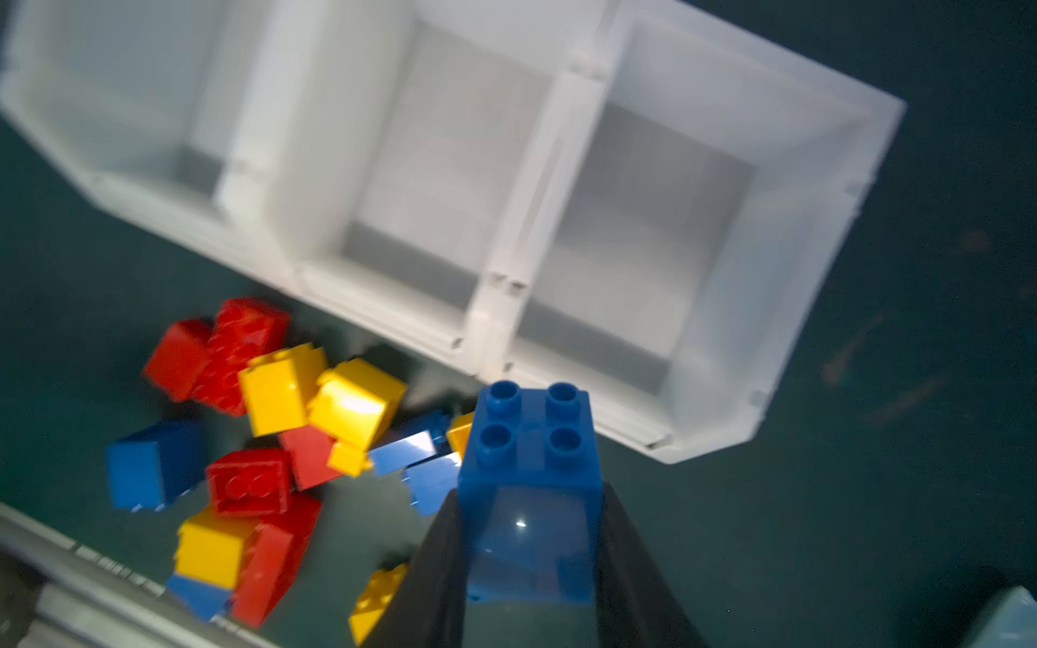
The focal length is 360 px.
Question: From the viewpoint of someone looking back toward the camera, is the yellow lego seen at (278, 379) left of the blue lego seen at (531, 487)?
Answer: No.

Question: A list sorted from nearest to farthest from the camera puts the yellow lego seen at (278, 379) before the blue lego seen at (531, 487). Is that order correct or wrong?
Answer: Wrong.

Question: A person stands opposite the camera, facing it. Is 'reach left from the blue lego seen at (531, 487)' the right advice for getting the yellow lego seen at (278, 379)?
Answer: No.

Question: Of the blue lego seen at (531, 487) and the yellow brick seen at (358, 399), is the blue lego seen at (531, 487) the one that isn't nearer the camera?
Answer: No.

